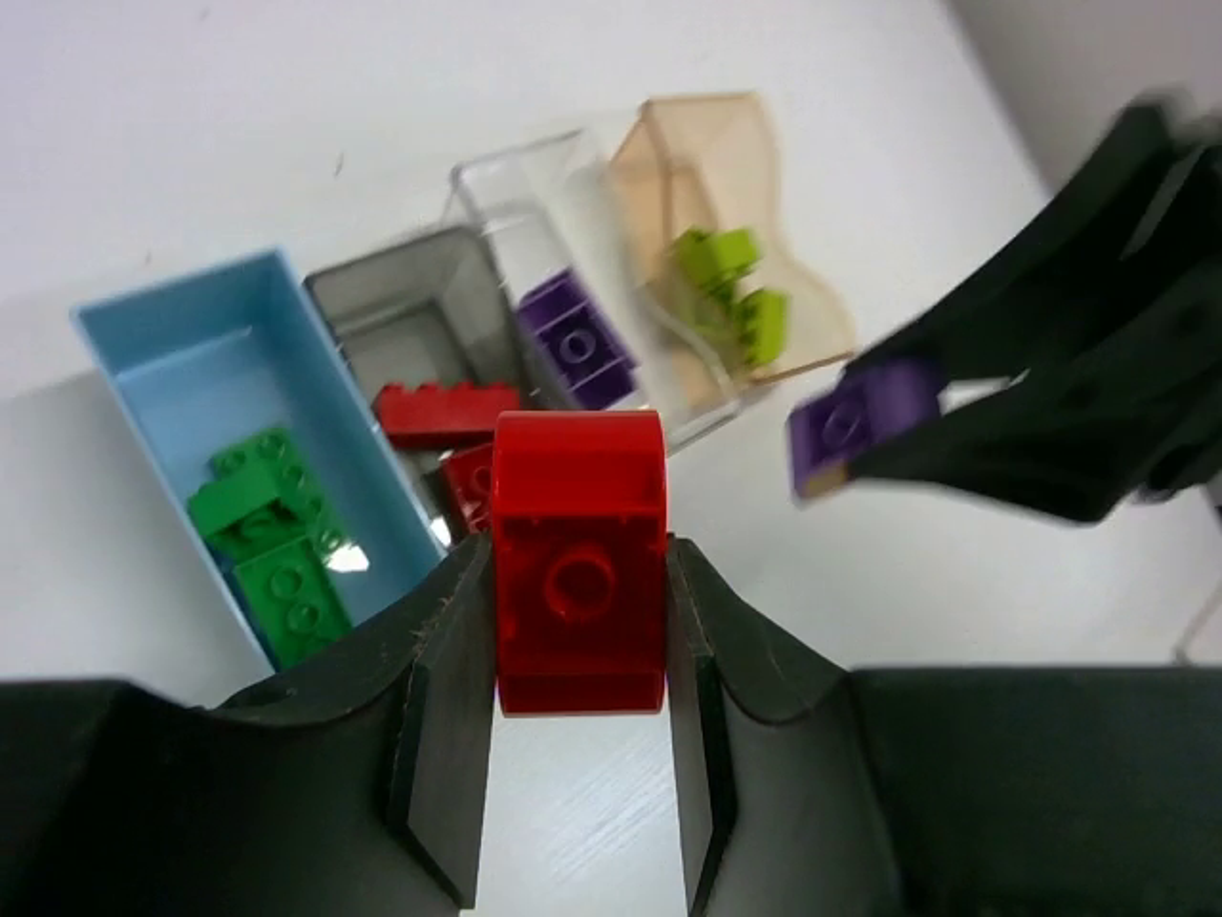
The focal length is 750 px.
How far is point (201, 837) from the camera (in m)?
0.045
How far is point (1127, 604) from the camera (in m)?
0.564
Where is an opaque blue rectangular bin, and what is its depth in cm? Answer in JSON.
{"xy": [144, 383], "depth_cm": 31.4}
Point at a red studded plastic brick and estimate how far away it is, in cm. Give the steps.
Position in the image: (579, 501)
Endpoints: (574, 413), (583, 713)
Apparent span = √((583 − 574)² + (713 − 413)²) = 300 px
True span ≈ 5.8 cm
Depth = focal length × true span / apparent span = 750 × 5.8 / 300 = 14.5 cm
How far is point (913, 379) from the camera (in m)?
0.254
